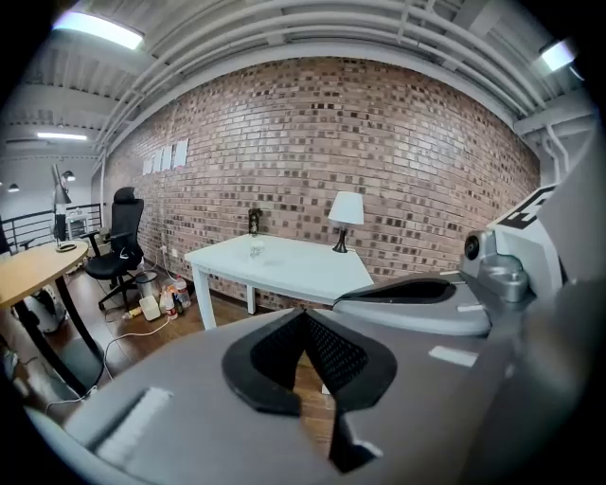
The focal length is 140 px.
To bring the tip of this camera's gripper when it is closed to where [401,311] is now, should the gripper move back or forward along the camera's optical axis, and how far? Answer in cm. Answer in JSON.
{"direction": "back", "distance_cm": 4.1}

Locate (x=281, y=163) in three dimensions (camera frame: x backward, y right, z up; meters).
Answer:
(-0.988, -0.158, 0.576)

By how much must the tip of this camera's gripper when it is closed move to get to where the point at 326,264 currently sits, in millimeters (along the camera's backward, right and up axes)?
(-566, 105, -65)

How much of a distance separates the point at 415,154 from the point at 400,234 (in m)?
0.612

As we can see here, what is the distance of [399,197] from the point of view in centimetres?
88.3

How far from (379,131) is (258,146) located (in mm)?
920

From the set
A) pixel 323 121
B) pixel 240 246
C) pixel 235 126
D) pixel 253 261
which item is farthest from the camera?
pixel 235 126

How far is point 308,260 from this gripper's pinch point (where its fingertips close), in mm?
595

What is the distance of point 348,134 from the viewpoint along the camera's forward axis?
859 mm

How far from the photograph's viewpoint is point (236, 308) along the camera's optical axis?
4.297 ft

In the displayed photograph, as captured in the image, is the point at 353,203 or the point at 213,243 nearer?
the point at 353,203

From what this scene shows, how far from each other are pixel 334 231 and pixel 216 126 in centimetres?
146.0

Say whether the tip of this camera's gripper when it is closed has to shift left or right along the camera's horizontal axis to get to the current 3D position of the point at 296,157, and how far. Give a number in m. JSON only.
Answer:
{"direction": "left", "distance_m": 0.051}

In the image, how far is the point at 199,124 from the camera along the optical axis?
1.038m

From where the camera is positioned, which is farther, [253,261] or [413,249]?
[413,249]

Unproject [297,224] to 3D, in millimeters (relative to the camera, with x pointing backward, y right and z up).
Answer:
(-1058, -37, 122)

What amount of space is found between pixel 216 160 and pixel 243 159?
0.307m

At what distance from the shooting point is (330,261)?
72.1 centimetres

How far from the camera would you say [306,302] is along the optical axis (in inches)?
46.42

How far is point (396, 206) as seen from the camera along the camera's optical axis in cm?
89.9

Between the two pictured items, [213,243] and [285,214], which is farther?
[213,243]

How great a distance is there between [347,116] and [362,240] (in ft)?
3.067

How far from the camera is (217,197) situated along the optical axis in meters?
1.147

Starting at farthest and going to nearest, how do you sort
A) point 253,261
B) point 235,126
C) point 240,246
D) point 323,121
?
point 235,126 > point 323,121 > point 240,246 > point 253,261

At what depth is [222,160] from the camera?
106.9 cm

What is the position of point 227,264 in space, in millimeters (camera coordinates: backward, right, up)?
(-543, -308, -101)

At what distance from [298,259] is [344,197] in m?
0.439
